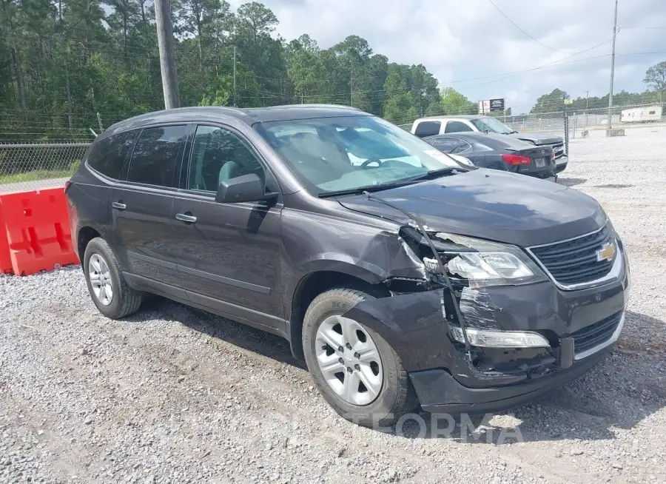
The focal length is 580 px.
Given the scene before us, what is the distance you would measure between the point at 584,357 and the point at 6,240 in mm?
7195

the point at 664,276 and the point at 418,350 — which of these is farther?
the point at 664,276

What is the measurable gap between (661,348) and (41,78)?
146ft

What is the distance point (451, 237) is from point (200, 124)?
2.38 metres

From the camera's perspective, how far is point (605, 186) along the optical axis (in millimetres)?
12453

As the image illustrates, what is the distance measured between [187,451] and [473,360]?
5.57 feet

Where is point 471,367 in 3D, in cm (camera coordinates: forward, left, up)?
(295, -71, -64)

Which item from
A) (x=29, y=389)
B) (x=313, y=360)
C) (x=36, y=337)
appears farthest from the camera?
(x=36, y=337)

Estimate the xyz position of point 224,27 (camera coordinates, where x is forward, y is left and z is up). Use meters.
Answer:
(67.19, 12.66, 25.11)

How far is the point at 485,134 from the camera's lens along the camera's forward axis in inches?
492

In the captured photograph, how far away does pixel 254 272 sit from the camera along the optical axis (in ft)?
12.8

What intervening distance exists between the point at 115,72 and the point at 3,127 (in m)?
19.5

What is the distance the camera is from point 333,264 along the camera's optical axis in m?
3.35

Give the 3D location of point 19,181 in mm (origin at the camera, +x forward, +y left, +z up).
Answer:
(17688, 9635, 1854)

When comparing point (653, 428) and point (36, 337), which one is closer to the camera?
point (653, 428)

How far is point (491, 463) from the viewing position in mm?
2988

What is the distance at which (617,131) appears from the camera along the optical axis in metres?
37.7

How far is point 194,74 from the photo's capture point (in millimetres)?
58594

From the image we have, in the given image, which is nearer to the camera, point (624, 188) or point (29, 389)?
point (29, 389)

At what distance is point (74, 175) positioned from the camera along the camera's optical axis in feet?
19.3

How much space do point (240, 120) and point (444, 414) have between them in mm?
2467

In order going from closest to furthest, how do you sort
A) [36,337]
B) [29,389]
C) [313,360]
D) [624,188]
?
[313,360], [29,389], [36,337], [624,188]

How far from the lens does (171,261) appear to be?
4.61m
